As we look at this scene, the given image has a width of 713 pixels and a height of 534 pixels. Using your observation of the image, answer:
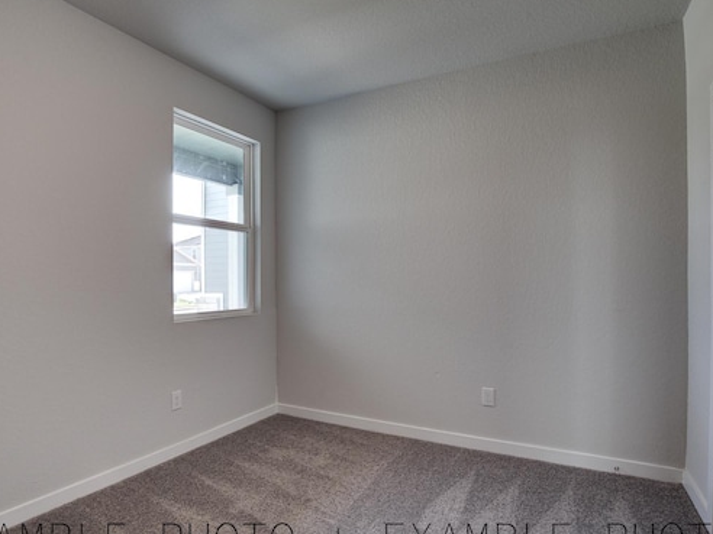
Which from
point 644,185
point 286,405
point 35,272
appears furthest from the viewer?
point 286,405

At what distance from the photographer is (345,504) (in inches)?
84.3

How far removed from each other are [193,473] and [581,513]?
82.5 inches

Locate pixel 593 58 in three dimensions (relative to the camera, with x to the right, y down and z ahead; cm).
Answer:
(141, -125, 259)

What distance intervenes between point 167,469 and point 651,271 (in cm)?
305

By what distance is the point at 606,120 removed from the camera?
255 cm

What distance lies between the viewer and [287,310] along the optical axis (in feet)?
11.9

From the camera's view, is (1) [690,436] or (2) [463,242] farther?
(2) [463,242]

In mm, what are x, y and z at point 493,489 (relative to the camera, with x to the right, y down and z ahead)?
(741, 1215, 2296)

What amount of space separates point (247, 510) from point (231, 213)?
6.86ft

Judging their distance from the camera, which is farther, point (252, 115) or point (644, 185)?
point (252, 115)

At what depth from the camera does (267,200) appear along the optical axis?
141 inches

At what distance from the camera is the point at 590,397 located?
101 inches

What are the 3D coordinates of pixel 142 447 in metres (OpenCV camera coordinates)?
(-1.29, 1.10, 2.53)

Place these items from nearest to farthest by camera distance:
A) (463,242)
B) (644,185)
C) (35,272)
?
(35,272) → (644,185) → (463,242)

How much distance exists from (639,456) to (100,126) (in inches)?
141

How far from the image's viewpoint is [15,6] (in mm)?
2003

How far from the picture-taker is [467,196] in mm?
2929

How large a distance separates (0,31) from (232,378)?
2398 mm

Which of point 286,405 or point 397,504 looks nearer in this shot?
point 397,504

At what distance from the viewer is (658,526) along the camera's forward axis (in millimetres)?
1944

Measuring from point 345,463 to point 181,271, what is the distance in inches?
65.2

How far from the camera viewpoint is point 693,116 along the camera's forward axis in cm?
224
